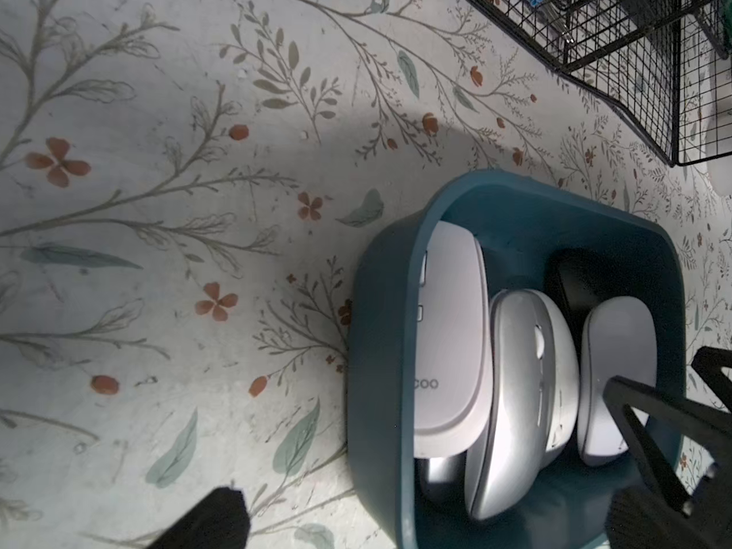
Tell me the distance between the camera and the white mouse at column 614, row 360. Answer in m. Round it. Digits only.
Answer: 0.22
How far off is the spot at column 613, row 23 from whoever took this picture in m? Round it. Digits only.
Answer: 0.30
The spot at column 114, row 75 is how far from the camera in m? Round it. Digits only.
Answer: 0.15
Report the depth value at the spot at column 359, row 66. Answer in m. Round it. Digits only.
Answer: 0.20
Which object lies further away from the lens, the spot at column 309, row 239 or the spot at column 578, row 492?
Answer: spot at column 578, row 492
